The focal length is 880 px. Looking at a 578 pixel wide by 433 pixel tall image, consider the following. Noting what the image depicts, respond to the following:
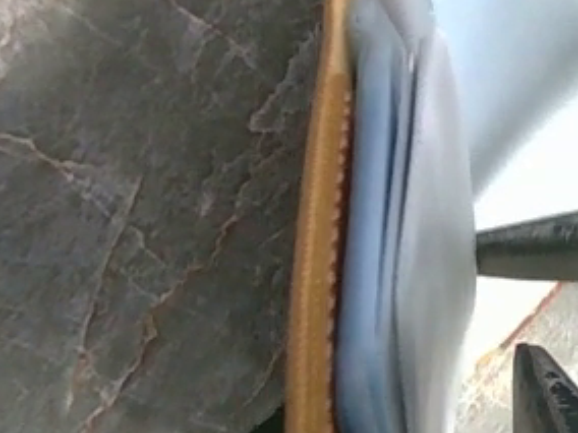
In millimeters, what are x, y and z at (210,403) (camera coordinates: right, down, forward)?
(-13, 32, 154)

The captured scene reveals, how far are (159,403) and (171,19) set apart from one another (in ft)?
0.201

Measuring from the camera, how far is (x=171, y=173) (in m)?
0.138

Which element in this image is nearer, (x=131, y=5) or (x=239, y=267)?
(x=131, y=5)

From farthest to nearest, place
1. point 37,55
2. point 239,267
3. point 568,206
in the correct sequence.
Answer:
point 568,206, point 239,267, point 37,55

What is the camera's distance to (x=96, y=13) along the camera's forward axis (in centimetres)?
12.5

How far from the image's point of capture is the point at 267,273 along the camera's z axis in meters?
0.154

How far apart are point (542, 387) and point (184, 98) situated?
0.067 meters

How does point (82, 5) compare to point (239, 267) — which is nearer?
point (82, 5)

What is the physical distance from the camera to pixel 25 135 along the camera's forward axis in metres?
0.124

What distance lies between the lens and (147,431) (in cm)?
14.8

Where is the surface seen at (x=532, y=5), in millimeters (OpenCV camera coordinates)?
(44, -38, 155)

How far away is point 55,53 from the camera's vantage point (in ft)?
0.405

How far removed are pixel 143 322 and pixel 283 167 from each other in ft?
0.111

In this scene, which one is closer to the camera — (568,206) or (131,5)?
(131,5)

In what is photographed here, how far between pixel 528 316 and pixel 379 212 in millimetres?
117

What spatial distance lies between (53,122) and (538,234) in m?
0.077

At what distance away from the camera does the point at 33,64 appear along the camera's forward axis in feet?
0.401

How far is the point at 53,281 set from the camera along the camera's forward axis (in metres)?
0.132

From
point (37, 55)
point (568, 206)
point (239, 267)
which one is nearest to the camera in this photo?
point (37, 55)

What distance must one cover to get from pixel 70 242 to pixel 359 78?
5.0cm

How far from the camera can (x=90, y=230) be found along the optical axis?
133 millimetres

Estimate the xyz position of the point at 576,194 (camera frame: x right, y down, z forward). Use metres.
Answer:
(0.064, -0.005, 0.188)
